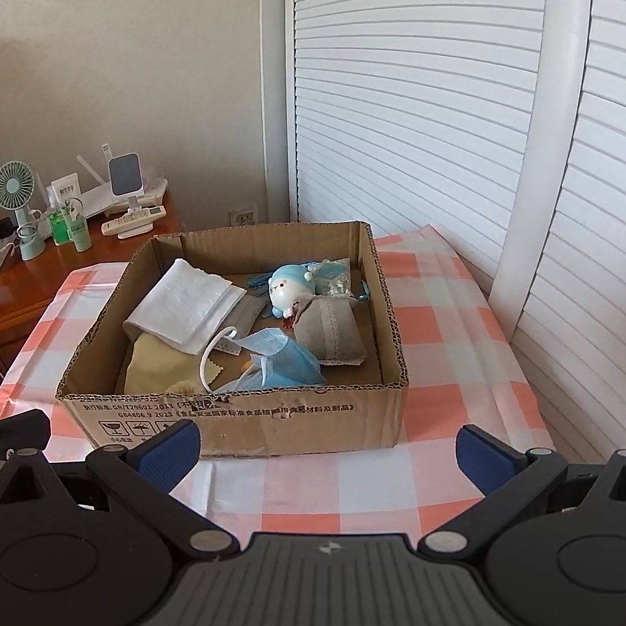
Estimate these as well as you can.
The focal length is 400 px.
(1) Was the camera aimed too far left to have the white cloth seen at (183,310) centred?
Solution: no
(2) To centre the yellow cloth seen at (157,366) in a zoomed-in view, which direction should the view window pan, left or right?
Solution: left
